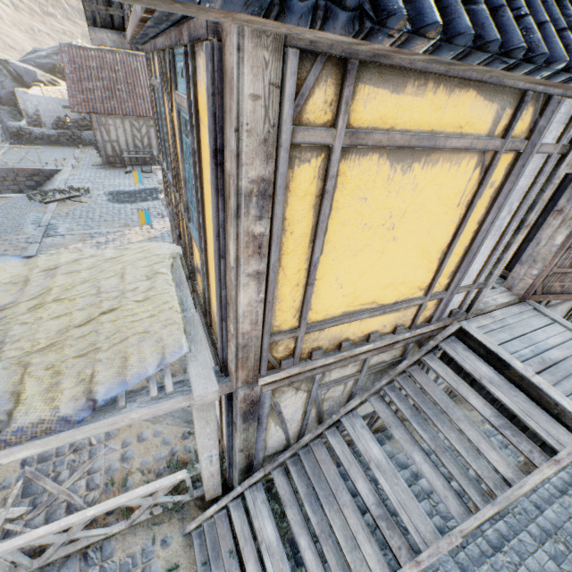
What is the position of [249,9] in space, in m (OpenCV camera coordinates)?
(-0.11, -0.87, 0.90)

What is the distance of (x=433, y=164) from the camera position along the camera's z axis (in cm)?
239

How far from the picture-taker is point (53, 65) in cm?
2953

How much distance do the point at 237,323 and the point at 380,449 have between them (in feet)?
9.22

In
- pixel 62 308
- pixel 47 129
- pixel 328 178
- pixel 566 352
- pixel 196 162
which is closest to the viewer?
pixel 328 178

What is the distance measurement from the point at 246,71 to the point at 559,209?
505cm

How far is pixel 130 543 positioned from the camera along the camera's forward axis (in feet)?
13.6

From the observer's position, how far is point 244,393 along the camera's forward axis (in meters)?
3.05

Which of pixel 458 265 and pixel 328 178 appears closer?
pixel 328 178

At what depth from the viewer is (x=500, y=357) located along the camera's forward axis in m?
3.70

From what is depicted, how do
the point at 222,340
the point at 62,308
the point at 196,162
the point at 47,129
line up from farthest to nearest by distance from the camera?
the point at 47,129 > the point at 62,308 > the point at 222,340 > the point at 196,162

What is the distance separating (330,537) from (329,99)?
4.62 meters

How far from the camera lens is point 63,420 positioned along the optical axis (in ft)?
8.15

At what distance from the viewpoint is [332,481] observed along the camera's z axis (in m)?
3.81

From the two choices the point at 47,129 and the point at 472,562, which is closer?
the point at 472,562

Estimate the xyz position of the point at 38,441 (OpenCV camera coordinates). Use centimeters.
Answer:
(-212, 134, 245)

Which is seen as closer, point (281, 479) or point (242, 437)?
point (242, 437)

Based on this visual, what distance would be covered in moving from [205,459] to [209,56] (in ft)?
14.2

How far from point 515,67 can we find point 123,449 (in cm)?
684

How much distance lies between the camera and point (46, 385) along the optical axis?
106 inches

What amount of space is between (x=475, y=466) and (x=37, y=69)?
42761mm

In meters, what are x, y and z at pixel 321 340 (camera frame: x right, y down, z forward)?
(0.40, 0.62, 3.20)

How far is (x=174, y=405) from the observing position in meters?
2.93
